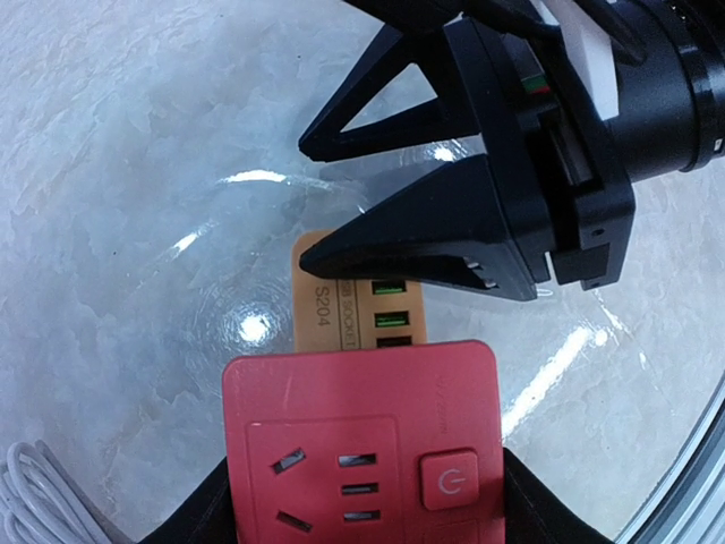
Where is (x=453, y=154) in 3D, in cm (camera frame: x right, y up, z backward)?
(4.6, 6.0, -19.6)

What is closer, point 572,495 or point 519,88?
point 519,88

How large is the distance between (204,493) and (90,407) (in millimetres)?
141

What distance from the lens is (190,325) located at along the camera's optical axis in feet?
0.569

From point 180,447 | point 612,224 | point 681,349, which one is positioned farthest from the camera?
point 681,349

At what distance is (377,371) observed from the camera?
7.7cm

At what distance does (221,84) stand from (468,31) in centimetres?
15.6

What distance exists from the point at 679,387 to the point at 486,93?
21.8cm

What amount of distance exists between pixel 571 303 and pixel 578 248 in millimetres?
119

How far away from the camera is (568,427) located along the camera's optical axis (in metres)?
0.174

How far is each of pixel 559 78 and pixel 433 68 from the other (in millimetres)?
69

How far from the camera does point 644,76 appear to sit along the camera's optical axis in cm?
7.1

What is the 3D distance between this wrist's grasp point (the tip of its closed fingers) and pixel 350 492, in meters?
0.024

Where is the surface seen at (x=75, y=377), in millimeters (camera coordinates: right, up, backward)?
(-149, -54, -165)

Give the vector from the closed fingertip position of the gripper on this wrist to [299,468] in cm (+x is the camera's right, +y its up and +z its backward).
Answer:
(-1.4, 1.2, 2.2)

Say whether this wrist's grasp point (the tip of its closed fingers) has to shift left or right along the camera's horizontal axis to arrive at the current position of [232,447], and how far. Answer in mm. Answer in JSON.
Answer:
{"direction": "left", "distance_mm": 27}

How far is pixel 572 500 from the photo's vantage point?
16.7 centimetres

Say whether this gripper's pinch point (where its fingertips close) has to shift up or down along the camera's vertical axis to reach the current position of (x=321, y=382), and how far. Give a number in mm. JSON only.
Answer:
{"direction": "up", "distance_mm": 29}

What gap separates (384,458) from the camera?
7.4 cm

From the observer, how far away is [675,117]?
0.073 metres

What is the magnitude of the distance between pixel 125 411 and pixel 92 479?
48mm

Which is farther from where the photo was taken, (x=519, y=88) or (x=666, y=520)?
(x=666, y=520)

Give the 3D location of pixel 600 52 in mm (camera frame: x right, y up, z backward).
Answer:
(46, 43, -61)

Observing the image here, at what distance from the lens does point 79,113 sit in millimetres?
190

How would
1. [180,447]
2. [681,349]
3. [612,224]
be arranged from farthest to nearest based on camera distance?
[681,349] > [180,447] > [612,224]

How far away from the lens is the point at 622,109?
75 millimetres

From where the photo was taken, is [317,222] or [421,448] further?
[317,222]
